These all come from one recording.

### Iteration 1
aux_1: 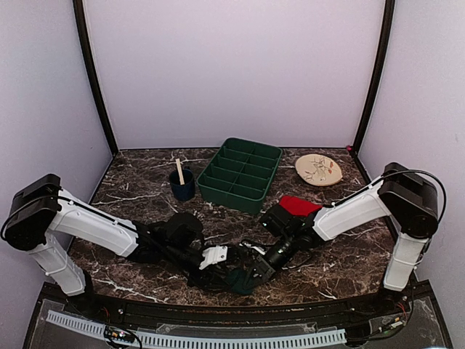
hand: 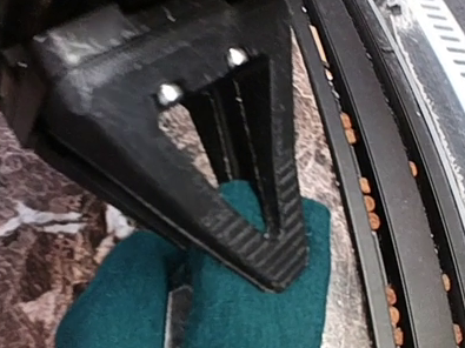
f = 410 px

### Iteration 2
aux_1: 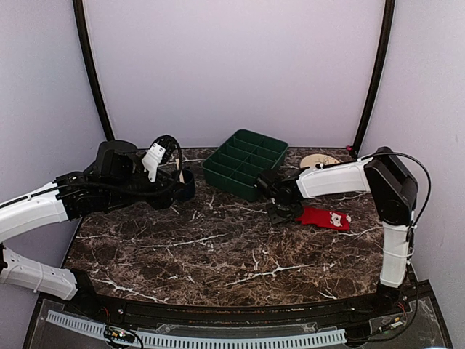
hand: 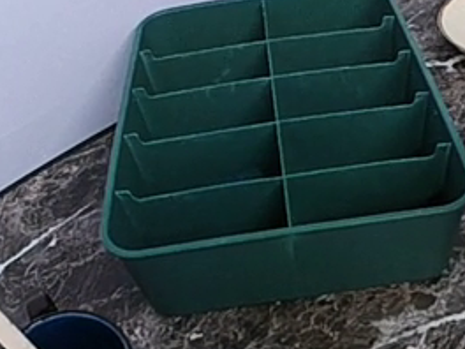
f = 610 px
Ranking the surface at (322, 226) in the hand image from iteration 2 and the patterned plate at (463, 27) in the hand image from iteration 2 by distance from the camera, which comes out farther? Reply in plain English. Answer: I'd go with the patterned plate at (463, 27) in the hand image from iteration 2.
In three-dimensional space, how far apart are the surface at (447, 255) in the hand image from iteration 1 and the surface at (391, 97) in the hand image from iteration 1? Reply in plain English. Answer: Roughly 0.089 m.
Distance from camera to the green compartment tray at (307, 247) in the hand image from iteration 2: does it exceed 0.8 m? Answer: no
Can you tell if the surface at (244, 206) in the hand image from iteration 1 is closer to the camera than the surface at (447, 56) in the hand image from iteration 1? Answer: yes
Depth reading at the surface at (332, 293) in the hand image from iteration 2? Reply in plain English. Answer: About 0.402 m.
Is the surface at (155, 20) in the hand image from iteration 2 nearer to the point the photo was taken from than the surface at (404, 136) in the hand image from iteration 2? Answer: no
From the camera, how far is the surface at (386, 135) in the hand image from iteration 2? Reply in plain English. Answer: Roughly 0.443 m.
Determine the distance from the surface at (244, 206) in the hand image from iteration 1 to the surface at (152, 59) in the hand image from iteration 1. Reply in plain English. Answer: That's roughly 0.052 m.
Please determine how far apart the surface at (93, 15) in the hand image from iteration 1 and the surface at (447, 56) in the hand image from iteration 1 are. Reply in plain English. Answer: Around 0.226 m.
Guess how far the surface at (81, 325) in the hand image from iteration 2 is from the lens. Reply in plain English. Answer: About 0.333 m.
